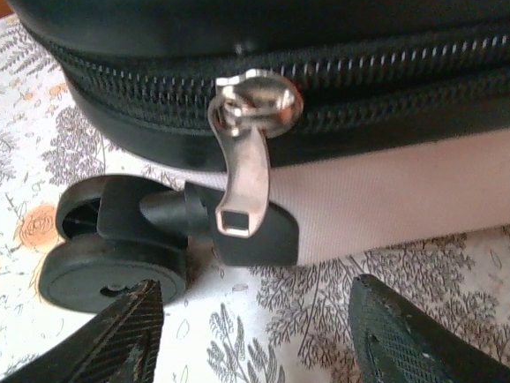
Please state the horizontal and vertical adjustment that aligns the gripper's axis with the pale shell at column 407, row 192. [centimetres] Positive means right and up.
+4.5, +2.2
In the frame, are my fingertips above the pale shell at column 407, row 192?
no
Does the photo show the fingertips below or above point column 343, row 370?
above
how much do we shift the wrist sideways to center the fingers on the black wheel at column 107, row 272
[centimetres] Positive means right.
-5.7
